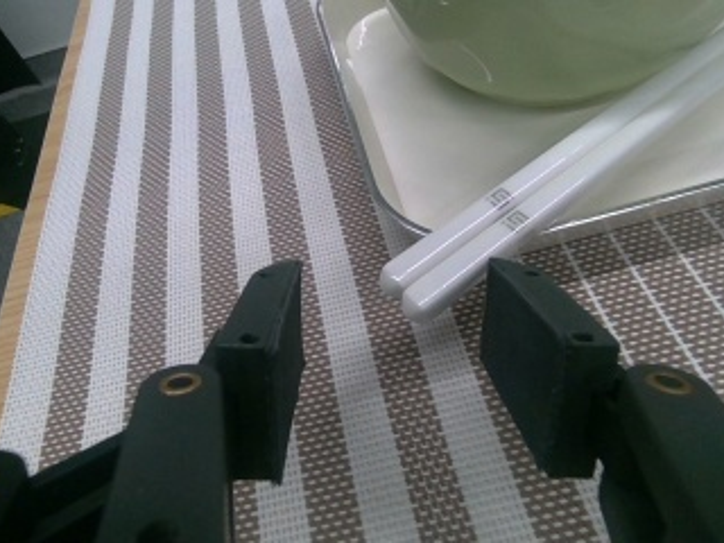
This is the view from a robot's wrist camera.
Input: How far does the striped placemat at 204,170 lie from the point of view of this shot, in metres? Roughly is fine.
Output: It's roughly 0.17 metres from the lens.
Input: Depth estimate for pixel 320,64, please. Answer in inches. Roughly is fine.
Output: It's about 8 inches away.
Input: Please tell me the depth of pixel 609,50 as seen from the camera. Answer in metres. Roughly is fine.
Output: Maybe 0.12 metres.
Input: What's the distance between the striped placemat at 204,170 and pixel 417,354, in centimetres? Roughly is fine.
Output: The distance is about 10 centimetres.
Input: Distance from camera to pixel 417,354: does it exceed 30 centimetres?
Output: no
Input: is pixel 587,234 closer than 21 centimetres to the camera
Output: yes
